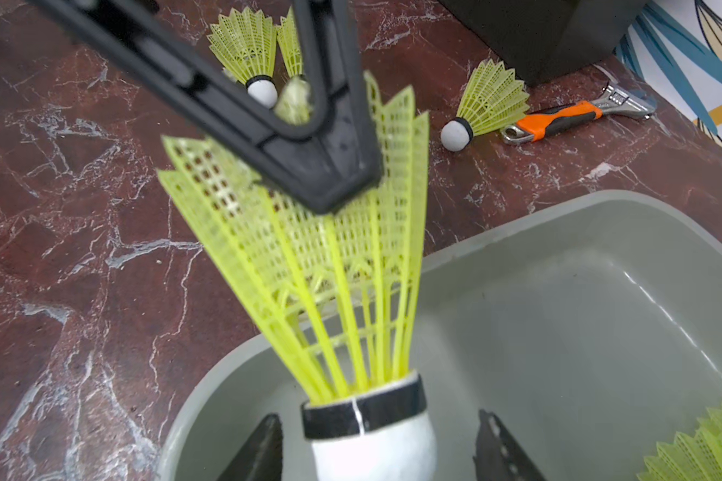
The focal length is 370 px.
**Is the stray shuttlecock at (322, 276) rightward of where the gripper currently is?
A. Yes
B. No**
B

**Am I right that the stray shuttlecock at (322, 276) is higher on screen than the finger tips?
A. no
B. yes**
B

